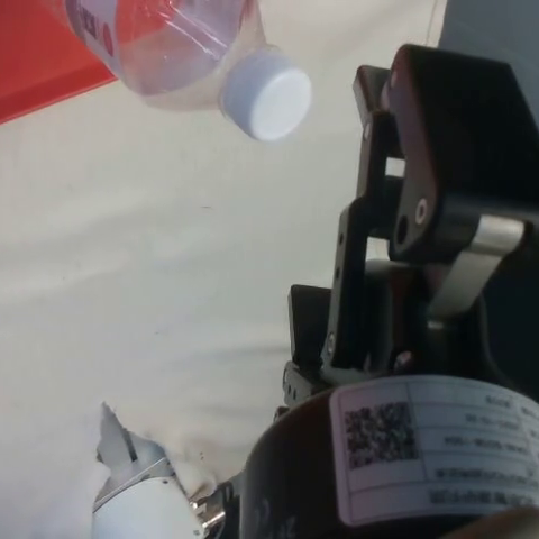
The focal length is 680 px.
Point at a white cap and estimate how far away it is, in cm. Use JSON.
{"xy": [267, 90], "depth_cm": 24.7}
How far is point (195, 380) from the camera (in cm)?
83.3
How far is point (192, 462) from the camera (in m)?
0.94
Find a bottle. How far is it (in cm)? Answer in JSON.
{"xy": [185, 53], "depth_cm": 26.3}
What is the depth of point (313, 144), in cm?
67.2
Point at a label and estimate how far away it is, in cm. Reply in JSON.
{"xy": [88, 19], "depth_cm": 29.0}
